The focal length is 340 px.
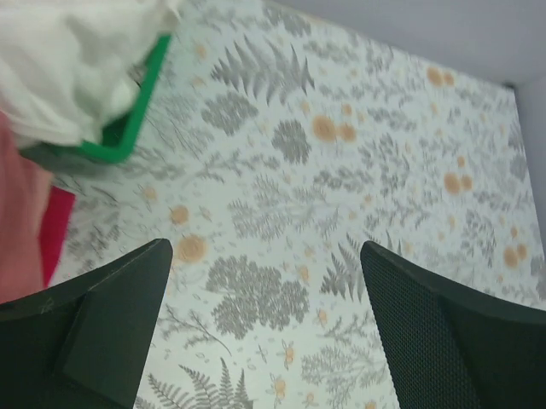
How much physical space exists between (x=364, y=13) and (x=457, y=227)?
0.378m

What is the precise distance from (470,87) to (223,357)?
0.665 meters

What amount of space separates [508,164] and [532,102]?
18.4 cm

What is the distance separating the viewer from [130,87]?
1.029ft

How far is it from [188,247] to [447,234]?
1.364 feet

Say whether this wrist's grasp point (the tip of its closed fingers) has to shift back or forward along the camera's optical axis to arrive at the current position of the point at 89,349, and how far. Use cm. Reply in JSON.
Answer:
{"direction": "back", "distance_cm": 6.6}

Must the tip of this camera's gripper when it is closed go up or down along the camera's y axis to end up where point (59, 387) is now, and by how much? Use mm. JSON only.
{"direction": "down", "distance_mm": 22}

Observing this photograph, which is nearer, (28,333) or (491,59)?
(28,333)

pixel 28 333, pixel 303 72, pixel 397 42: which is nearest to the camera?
pixel 28 333

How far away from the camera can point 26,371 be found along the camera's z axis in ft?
0.207

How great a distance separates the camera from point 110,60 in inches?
10.73

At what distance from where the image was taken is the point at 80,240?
12.53 inches

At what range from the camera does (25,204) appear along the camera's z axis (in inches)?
9.35

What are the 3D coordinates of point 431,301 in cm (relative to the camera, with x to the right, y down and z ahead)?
(4.3, 2.4, 8.6)

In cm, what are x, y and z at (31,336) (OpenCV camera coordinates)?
(-4.5, 2.5, 6.3)

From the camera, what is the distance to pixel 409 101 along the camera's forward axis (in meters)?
0.563

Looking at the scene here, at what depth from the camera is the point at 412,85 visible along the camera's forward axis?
573 millimetres

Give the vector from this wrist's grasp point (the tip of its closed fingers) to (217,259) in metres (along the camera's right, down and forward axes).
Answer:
(-0.053, 0.039, 0.221)

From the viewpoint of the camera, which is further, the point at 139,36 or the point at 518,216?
the point at 518,216

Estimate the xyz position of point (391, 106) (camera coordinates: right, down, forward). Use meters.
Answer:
(0.203, -0.165, 0.541)

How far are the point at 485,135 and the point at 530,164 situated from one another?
159 mm

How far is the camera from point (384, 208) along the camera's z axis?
0.490 m

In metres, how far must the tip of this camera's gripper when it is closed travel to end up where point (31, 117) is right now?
0.202

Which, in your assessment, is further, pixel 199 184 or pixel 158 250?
pixel 199 184

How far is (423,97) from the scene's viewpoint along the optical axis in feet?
1.901

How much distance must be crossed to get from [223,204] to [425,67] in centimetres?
47.0

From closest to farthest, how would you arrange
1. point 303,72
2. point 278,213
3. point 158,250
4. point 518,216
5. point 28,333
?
point 28,333 → point 158,250 → point 278,213 → point 303,72 → point 518,216
